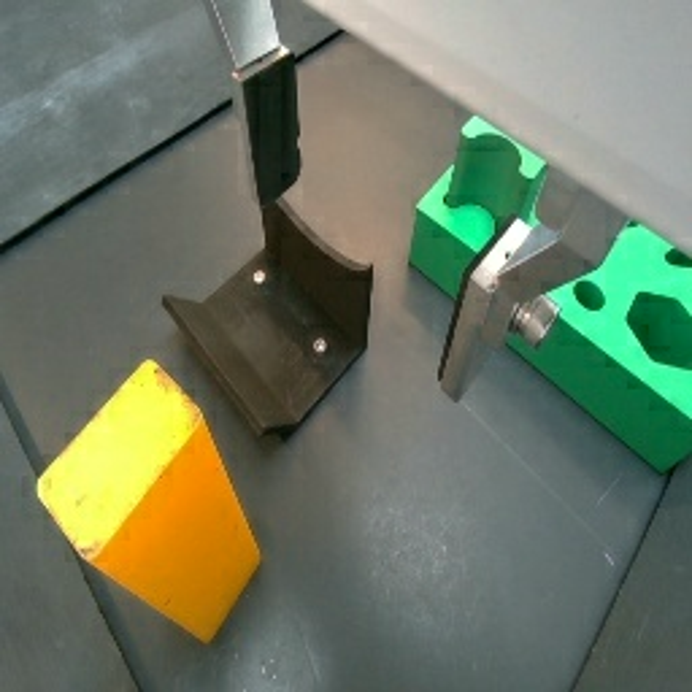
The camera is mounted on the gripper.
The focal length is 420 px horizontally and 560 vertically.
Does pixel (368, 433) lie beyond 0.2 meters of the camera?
Yes
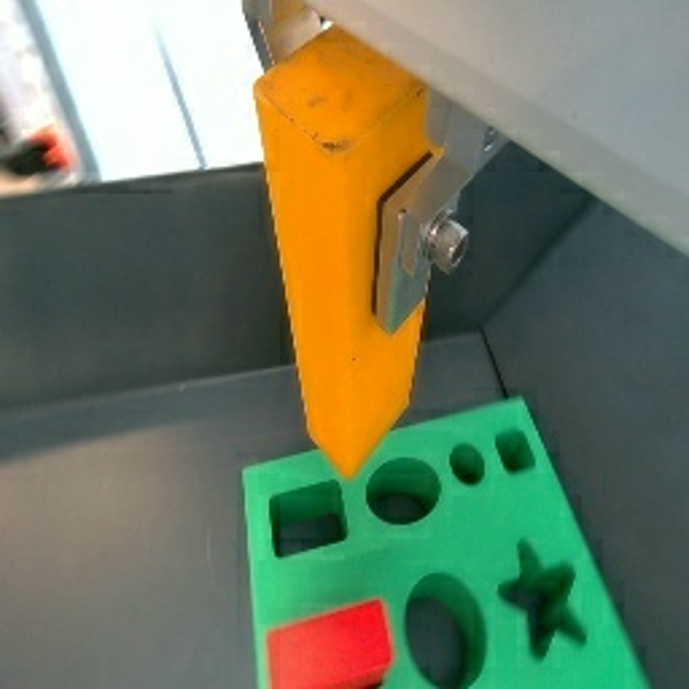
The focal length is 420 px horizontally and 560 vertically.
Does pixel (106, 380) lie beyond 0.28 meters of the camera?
Yes
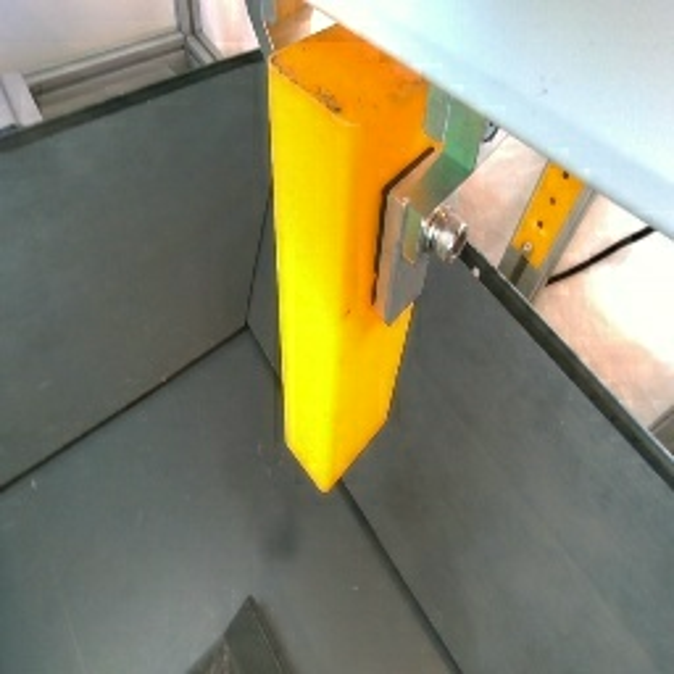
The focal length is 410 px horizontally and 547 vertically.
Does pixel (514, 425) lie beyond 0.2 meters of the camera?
Yes
